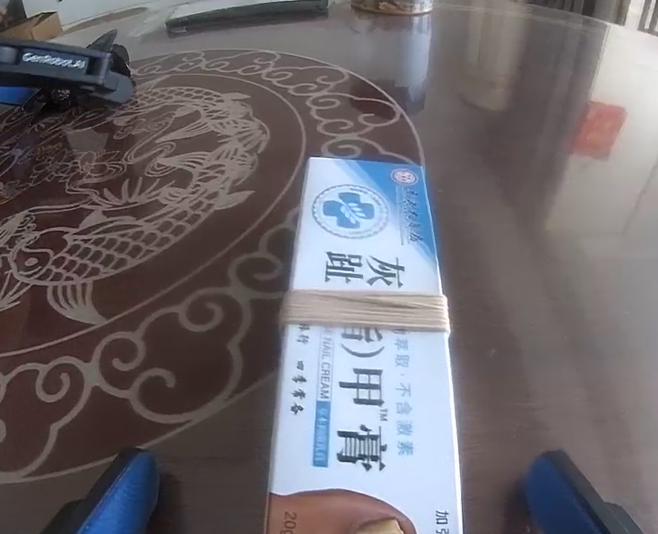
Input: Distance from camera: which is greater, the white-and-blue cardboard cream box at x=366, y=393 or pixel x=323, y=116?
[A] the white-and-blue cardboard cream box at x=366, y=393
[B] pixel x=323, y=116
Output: B
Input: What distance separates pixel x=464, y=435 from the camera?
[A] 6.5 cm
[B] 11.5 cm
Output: B
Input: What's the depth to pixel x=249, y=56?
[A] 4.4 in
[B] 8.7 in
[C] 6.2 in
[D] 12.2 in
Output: D
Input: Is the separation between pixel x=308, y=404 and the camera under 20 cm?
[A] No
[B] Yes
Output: B
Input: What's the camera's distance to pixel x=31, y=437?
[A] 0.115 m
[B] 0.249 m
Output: A
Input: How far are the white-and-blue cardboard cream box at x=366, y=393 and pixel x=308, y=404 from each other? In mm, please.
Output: 13 mm
